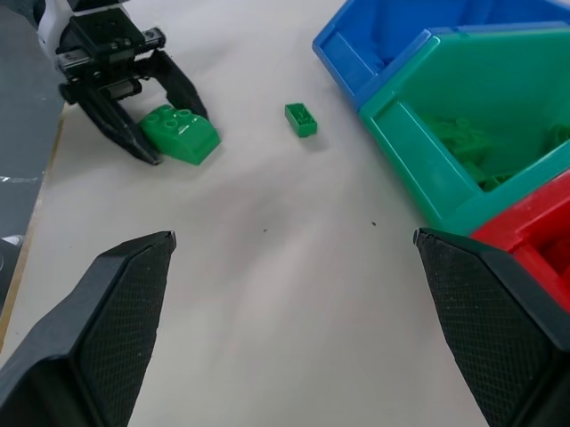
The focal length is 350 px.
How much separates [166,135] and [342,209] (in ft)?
0.42

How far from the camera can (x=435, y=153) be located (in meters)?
0.20

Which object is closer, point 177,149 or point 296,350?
point 296,350

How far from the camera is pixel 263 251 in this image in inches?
8.09

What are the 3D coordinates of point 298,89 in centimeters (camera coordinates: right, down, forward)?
(1.7, -11.7, 33.3)

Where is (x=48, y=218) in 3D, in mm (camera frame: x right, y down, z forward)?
(-147, 4, 221)

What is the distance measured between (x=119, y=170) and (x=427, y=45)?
0.730ft

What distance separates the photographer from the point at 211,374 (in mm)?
157

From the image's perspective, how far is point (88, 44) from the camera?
9.11 inches

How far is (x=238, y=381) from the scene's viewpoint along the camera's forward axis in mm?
155

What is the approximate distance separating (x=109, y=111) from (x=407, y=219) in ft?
0.69

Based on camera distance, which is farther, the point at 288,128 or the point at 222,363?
the point at 288,128

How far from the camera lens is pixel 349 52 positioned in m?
0.29

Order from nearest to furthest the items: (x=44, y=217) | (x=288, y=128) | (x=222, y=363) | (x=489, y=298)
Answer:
(x=489, y=298) → (x=222, y=363) → (x=44, y=217) → (x=288, y=128)

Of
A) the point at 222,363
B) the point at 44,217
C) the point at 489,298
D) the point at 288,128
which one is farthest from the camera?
the point at 288,128

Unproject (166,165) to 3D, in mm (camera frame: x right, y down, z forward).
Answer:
(-83, -34, 255)

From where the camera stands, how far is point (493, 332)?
6.8cm

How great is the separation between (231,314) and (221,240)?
4.9cm

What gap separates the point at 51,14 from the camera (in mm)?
237

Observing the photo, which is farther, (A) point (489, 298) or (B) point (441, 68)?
(B) point (441, 68)

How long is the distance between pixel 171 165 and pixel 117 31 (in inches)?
3.96

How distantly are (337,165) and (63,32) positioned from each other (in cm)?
21.4

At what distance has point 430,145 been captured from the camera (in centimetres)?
20.1
